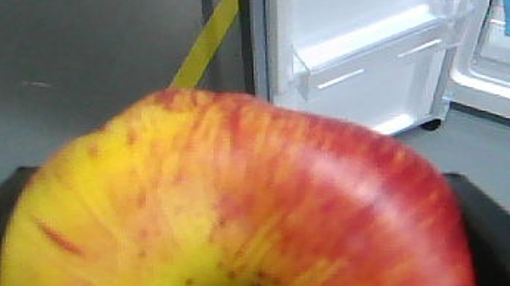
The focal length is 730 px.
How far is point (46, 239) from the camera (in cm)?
8.9
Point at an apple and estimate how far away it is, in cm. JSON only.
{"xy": [224, 255], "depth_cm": 8.9}
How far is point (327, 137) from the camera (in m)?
0.096
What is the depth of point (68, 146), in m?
0.101
